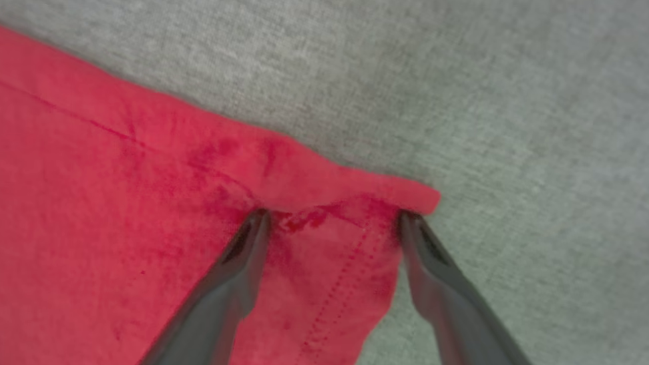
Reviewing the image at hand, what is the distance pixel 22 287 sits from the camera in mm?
101

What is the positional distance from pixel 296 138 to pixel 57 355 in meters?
0.11

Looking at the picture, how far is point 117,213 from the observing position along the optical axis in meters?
0.09

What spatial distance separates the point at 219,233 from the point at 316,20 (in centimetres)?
6.3

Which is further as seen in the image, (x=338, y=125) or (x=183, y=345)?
(x=338, y=125)

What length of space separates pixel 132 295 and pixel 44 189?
40 mm

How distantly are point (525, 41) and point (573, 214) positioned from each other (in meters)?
0.05

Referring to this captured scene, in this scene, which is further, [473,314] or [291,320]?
[291,320]

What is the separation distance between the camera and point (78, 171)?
9.1 cm

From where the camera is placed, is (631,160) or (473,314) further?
(631,160)

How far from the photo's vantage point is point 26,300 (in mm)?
102

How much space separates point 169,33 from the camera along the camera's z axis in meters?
0.08

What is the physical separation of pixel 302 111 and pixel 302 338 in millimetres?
72

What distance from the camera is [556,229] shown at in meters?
0.10

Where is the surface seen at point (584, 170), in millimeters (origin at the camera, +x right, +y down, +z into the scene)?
(73, -3, 90)

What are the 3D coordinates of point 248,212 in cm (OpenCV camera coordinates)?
(-2.2, 0.9, 9.4)

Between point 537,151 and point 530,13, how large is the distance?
35 millimetres

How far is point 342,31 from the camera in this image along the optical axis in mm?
81

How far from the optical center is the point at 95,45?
83 mm

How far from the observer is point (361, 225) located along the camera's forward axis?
0.09 metres

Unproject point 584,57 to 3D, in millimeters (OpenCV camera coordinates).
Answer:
(66, -32, 83)
